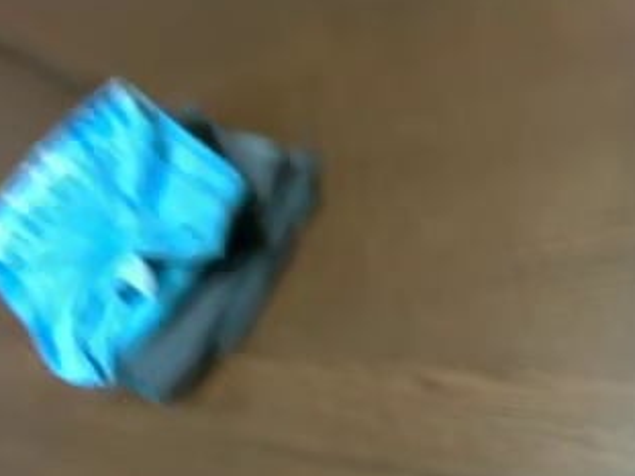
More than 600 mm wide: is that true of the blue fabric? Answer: no
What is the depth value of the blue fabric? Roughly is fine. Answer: 584 mm
